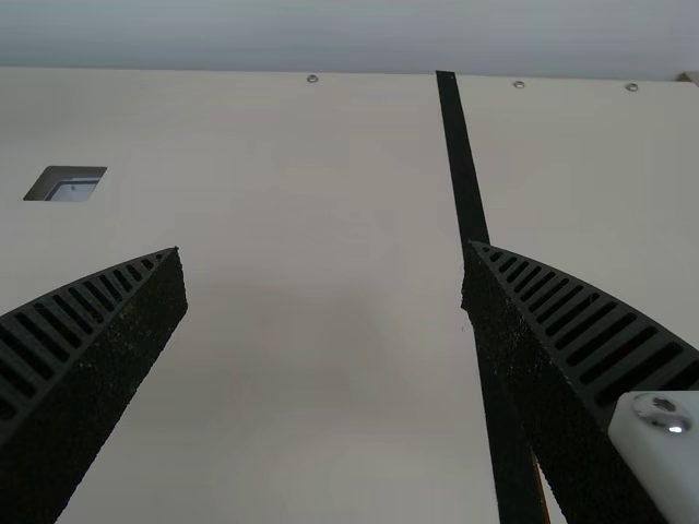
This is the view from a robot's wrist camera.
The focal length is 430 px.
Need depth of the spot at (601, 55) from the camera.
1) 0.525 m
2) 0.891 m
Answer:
1) 0.525 m
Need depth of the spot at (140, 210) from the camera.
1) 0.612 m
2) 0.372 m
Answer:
2) 0.372 m
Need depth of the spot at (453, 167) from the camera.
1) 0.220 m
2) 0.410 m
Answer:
2) 0.410 m
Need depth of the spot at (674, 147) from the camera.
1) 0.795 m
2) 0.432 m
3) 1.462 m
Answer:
2) 0.432 m
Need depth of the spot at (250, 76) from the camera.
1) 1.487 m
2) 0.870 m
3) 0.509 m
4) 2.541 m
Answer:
3) 0.509 m
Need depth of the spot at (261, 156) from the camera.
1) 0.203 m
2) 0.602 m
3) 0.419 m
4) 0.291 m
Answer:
3) 0.419 m
